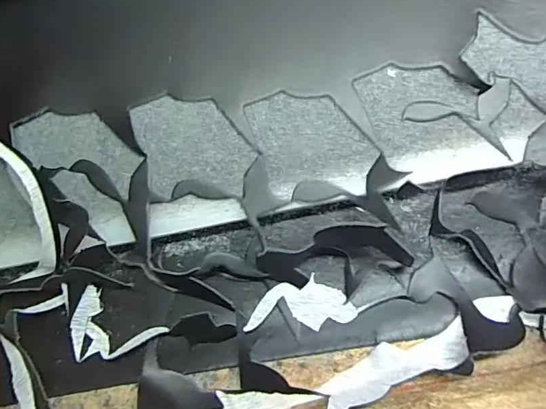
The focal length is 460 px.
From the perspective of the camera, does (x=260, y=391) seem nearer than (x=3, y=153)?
No

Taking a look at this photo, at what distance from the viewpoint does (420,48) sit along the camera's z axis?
446mm

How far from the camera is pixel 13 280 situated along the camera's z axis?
1.571 feet

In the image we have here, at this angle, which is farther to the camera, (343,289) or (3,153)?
(343,289)

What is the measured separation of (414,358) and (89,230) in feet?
1.089

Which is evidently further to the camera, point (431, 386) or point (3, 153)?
point (431, 386)

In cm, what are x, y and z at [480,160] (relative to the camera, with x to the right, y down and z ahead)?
(19.6, -4.1, 43.8)

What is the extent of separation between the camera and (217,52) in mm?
458

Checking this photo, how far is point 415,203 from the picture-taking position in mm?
472

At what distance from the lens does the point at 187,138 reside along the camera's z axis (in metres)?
0.454

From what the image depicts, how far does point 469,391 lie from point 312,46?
0.355 m

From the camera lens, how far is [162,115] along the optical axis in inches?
17.94

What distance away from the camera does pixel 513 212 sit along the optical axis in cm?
46.5

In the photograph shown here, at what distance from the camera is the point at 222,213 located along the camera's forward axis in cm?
44.7

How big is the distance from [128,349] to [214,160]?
206 mm

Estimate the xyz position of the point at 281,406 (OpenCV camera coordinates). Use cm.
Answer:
(0.7, 19.4, 44.4)

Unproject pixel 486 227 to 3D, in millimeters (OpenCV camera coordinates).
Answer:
(214, 23, 468)

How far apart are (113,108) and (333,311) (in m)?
0.299

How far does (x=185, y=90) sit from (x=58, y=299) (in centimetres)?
24.7

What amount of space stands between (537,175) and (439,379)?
0.733 feet

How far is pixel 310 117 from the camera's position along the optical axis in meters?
0.450
